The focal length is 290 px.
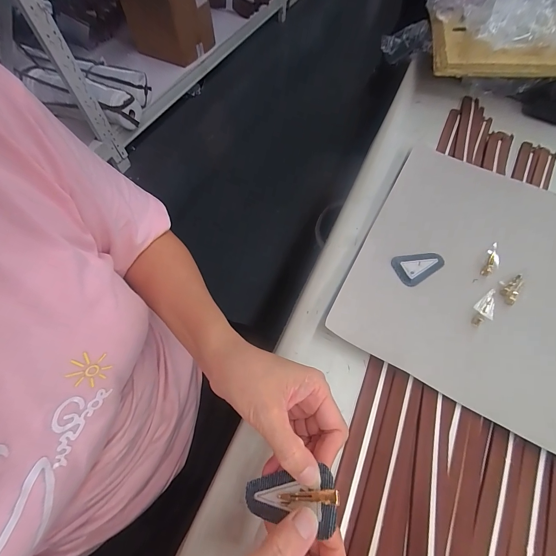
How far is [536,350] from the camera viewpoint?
328 mm

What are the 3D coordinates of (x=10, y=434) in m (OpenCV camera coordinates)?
(-0.171, 0.100, 0.185)

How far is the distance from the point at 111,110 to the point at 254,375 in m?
1.571

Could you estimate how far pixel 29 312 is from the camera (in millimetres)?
190

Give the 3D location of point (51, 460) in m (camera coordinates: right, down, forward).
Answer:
(-0.168, 0.135, 0.214)

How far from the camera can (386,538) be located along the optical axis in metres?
0.243

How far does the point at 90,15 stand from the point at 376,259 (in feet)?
8.308

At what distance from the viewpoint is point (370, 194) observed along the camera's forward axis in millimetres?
436

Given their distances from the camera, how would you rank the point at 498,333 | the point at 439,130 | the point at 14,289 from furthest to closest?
the point at 439,130
the point at 498,333
the point at 14,289

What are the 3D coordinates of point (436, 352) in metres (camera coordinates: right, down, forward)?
(0.173, 0.081, 0.316)

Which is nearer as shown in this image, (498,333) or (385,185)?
(498,333)

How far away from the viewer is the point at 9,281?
0.594 feet

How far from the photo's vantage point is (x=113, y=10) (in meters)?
1.942

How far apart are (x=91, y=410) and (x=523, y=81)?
85.2cm

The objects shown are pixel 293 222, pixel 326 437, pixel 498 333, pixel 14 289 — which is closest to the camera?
pixel 14 289

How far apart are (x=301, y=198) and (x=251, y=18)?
60.16 inches

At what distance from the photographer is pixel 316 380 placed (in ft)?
0.759

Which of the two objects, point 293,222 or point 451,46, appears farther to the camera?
point 293,222

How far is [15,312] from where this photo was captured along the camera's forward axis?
184 millimetres

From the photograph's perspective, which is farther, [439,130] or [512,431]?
[439,130]

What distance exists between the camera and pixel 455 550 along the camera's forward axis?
0.241m

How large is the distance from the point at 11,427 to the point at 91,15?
2575 mm

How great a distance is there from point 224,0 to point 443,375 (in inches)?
107.11
